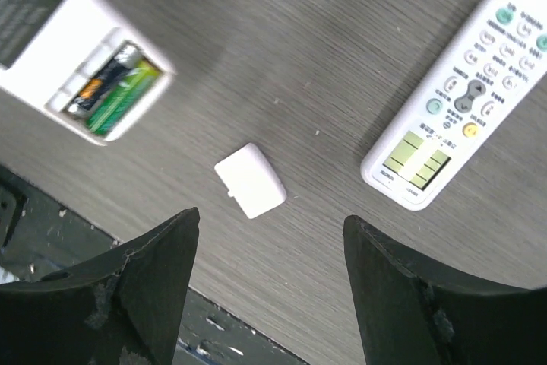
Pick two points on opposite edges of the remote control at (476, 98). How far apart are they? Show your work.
Physical size ≈ 5.0 cm
Edge pixels: (435, 62), (502, 121)
Size in pixels = √((502 - 435)² + (121 - 62)²) = 89 px
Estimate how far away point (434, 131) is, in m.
0.190
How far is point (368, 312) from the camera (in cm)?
10.9
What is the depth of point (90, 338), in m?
0.064
